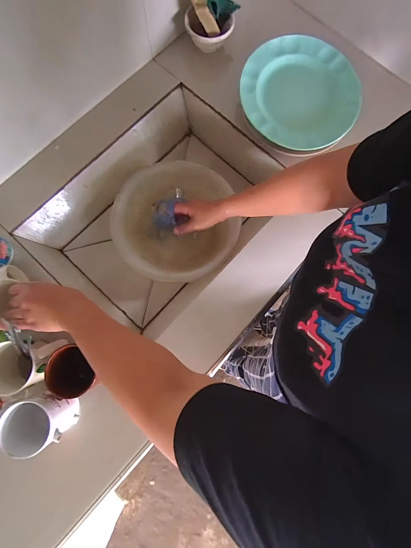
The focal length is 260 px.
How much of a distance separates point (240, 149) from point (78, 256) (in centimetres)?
48.1

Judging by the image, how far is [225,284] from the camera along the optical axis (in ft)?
1.776

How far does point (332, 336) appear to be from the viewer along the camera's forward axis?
0.761ft

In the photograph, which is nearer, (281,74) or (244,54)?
(281,74)

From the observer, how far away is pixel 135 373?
29.9cm

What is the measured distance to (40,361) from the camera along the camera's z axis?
0.426m

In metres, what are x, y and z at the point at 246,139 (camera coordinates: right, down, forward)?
(0.097, -0.318, 0.601)

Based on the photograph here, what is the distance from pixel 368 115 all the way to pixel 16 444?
1016 millimetres

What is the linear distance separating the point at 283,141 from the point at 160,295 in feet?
1.466

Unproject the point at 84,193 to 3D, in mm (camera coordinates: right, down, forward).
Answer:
(-287, -191, 606)

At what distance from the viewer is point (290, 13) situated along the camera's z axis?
2.150ft

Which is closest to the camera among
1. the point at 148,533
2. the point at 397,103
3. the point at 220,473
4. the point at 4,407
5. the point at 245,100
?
the point at 220,473

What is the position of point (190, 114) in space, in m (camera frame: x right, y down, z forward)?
(-0.039, -0.410, 0.653)

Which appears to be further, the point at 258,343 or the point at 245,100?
the point at 258,343

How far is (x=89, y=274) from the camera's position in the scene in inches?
24.61

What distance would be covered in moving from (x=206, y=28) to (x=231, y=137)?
23.6cm

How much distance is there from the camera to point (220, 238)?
63.3cm

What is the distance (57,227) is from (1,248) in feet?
0.446

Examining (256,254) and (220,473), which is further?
(256,254)

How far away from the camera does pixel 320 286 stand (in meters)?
0.309

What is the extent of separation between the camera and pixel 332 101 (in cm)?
55.6

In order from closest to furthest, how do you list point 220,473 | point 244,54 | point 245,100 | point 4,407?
point 220,473 < point 4,407 < point 245,100 < point 244,54

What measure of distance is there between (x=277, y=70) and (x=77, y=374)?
0.730m
